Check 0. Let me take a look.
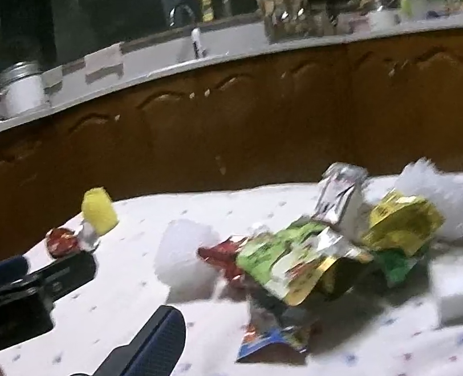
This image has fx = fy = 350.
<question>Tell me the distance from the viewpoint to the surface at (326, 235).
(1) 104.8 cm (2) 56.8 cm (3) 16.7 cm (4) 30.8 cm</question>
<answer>4</answer>
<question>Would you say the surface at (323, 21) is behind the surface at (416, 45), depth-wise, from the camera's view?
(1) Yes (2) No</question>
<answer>1</answer>
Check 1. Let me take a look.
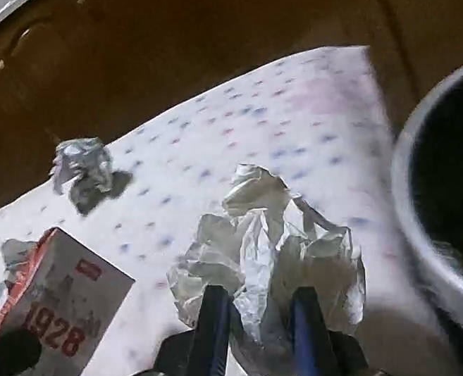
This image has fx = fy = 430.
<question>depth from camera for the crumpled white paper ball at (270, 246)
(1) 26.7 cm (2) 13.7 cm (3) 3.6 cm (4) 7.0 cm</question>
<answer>2</answer>
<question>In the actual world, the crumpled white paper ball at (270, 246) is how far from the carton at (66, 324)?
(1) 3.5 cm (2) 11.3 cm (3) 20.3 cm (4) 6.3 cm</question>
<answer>2</answer>
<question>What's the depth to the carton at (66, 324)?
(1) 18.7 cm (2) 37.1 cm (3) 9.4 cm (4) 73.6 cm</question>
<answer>1</answer>
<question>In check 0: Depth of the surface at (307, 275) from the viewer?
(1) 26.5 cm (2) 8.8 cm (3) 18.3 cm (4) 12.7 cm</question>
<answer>1</answer>
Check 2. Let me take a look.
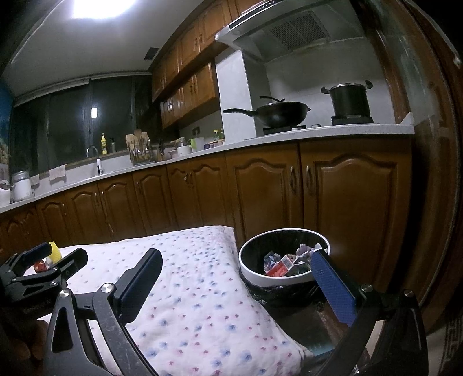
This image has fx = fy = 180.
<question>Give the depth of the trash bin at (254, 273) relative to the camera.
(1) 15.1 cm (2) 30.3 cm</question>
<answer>2</answer>
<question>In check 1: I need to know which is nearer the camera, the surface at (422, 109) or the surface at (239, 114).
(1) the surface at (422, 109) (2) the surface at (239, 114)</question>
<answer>1</answer>
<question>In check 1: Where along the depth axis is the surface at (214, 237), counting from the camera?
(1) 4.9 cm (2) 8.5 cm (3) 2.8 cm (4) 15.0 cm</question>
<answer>4</answer>
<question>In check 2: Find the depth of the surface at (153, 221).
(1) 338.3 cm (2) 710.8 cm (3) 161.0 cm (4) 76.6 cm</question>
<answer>3</answer>
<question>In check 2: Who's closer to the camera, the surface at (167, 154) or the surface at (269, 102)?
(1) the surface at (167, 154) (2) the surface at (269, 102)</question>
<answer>2</answer>
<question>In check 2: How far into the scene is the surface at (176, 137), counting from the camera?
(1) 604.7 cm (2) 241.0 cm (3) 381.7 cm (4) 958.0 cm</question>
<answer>2</answer>
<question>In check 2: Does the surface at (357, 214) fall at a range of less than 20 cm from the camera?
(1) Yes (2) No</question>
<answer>2</answer>
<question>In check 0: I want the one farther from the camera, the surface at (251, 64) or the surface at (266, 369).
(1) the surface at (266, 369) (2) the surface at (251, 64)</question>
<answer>2</answer>
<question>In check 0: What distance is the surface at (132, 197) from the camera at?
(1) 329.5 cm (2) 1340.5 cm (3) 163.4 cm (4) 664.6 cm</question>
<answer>3</answer>
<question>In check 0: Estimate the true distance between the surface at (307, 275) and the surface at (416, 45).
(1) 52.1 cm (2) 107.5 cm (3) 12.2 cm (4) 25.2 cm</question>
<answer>2</answer>
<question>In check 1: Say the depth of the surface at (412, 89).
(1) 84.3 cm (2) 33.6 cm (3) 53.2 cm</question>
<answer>1</answer>
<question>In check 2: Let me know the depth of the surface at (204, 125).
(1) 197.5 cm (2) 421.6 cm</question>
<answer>1</answer>
